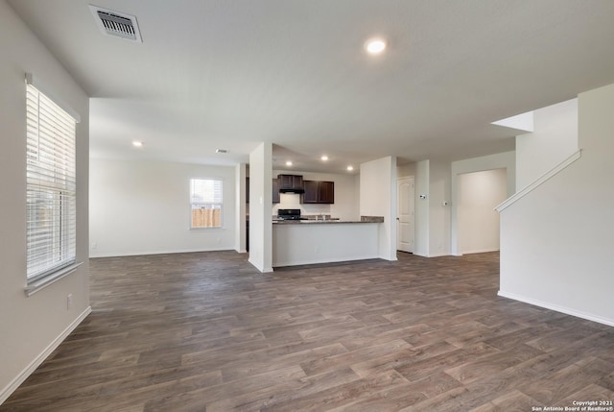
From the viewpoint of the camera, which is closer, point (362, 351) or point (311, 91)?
point (362, 351)

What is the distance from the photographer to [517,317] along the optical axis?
2932mm

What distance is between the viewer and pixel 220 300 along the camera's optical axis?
3.50 meters

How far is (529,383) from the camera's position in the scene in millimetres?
1806

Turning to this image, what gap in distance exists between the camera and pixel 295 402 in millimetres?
1630

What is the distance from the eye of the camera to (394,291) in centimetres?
385

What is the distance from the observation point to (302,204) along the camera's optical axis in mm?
8734

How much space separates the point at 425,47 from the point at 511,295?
11.4 feet

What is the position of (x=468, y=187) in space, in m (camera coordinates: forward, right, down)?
(7.16, 4.48, -0.51)

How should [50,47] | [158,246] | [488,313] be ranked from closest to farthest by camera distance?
1. [50,47]
2. [488,313]
3. [158,246]

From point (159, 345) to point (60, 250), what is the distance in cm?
130

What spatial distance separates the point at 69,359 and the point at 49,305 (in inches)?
19.2

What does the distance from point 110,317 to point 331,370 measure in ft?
8.49

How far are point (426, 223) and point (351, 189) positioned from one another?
326 cm

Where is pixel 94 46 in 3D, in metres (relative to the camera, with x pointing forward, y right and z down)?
(2.05, -1.69, -1.26)

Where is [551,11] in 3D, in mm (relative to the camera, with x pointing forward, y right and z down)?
(1668, 1577, -1258)

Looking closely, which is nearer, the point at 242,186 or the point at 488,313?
the point at 488,313

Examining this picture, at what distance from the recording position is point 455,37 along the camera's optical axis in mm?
1914

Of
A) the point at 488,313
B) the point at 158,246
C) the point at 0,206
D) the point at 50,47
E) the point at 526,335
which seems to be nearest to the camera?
the point at 0,206

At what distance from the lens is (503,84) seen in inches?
104

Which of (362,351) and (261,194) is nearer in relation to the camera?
(362,351)

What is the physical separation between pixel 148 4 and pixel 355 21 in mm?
1323

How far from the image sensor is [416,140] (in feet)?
15.6
